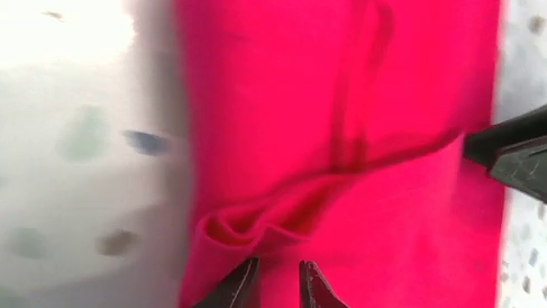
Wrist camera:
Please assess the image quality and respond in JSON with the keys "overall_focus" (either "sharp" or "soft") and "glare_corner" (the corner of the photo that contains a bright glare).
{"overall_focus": "soft", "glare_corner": "upper left"}
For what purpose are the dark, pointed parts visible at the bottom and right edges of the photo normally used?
They are gripper fingers, which are normally used for grasping and holding objects.
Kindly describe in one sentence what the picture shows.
The picture shows a folded, bright pinkish-red cloth lying on a pale speckled surface, with parts of a black gripper at the edges.
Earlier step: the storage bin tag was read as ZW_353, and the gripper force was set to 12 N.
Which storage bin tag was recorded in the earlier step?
The recorded storage bin tag was ZW_353.
aim check on the red cloth at 385,57, tolerance 30 millimetres
Reply YES or NO.
NO
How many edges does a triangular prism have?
Nine edges
